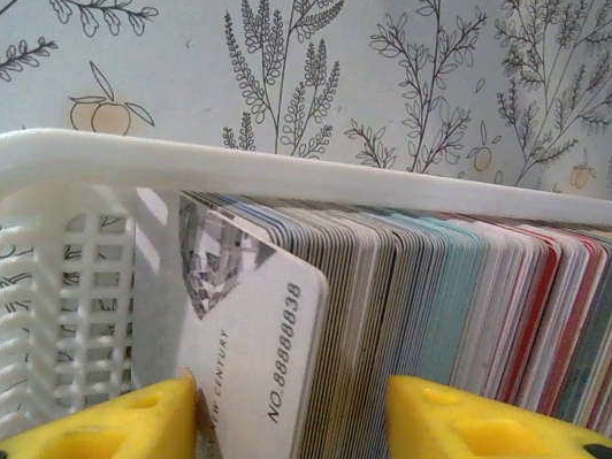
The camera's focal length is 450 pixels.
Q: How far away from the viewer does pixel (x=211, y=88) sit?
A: 115 millimetres
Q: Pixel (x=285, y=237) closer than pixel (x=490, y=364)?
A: Yes
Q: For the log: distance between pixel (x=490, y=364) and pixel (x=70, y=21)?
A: 126 millimetres
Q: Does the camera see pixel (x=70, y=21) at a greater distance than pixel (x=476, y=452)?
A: Yes
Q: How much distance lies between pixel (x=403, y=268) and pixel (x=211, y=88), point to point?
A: 68 millimetres
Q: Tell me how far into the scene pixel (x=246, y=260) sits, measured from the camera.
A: 72 millimetres
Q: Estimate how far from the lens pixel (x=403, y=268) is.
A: 88 millimetres
